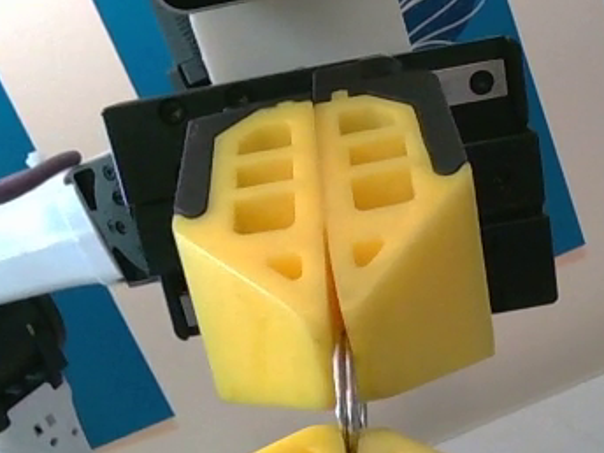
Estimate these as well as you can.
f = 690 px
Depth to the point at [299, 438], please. 8.6 centimeters.
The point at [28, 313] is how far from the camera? 46.0 centimeters.
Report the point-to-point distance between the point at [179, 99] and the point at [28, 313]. 34.3 centimeters.
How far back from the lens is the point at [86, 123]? 74.9 centimeters.
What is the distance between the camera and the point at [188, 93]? 16.3 centimeters.
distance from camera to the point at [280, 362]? 10.1 centimeters.
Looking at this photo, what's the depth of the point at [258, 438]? 85.1 centimeters.
